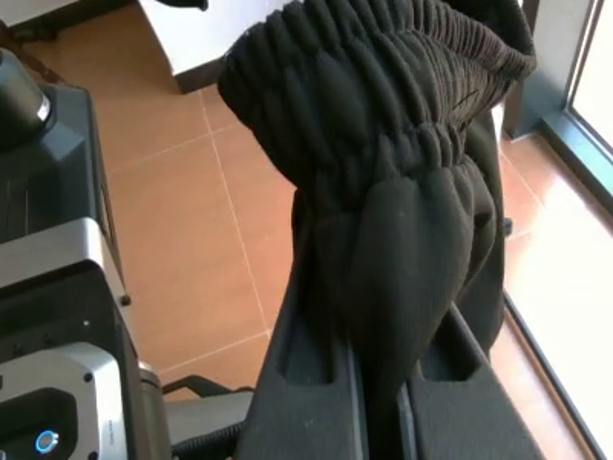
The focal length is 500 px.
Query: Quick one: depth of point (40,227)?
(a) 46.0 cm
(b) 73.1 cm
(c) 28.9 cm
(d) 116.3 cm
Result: (a) 46.0 cm
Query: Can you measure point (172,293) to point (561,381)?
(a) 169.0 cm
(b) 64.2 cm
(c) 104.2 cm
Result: (c) 104.2 cm
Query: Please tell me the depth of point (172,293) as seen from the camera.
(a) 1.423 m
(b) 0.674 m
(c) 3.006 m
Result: (a) 1.423 m
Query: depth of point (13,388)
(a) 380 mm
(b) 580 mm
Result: (a) 380 mm
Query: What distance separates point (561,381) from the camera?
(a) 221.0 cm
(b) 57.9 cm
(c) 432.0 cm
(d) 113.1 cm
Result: (d) 113.1 cm
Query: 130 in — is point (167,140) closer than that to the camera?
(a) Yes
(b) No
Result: (a) Yes
